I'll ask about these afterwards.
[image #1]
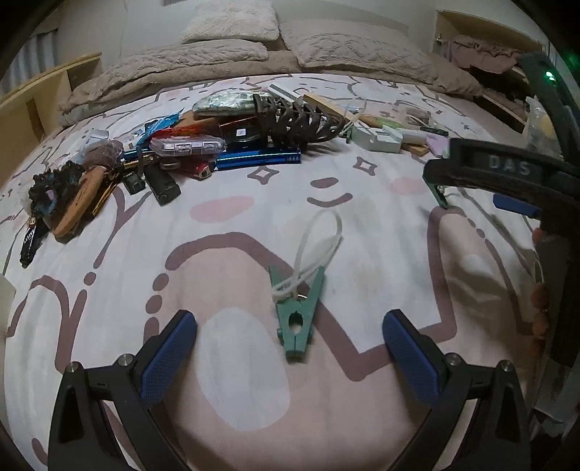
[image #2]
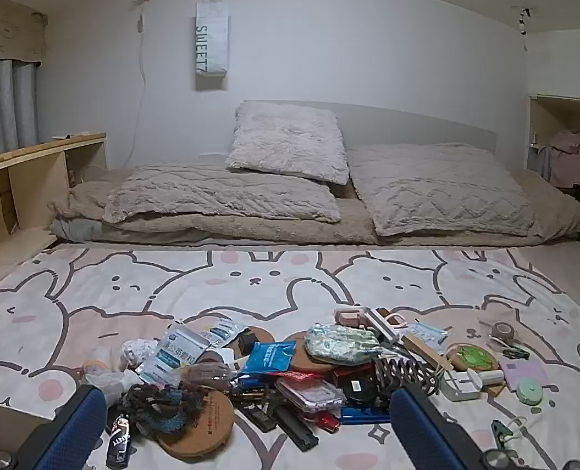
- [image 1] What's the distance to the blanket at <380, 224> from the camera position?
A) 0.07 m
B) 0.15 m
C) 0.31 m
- B
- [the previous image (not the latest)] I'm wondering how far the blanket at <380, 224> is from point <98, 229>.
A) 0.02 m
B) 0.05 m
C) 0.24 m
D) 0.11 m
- C
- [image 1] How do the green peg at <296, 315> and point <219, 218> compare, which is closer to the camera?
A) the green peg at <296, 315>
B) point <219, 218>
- A
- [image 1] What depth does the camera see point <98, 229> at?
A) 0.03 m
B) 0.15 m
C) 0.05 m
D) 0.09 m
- B
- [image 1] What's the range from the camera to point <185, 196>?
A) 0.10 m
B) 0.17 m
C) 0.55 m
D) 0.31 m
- B
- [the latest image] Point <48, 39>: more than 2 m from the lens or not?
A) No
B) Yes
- A
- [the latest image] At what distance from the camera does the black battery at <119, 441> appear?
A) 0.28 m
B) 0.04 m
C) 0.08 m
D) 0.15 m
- A
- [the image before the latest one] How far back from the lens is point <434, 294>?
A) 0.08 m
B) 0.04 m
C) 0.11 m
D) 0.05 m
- C
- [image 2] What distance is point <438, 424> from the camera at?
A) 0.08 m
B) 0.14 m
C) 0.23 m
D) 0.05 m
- A
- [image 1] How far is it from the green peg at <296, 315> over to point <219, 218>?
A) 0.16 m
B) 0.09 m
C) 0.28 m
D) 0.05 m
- B
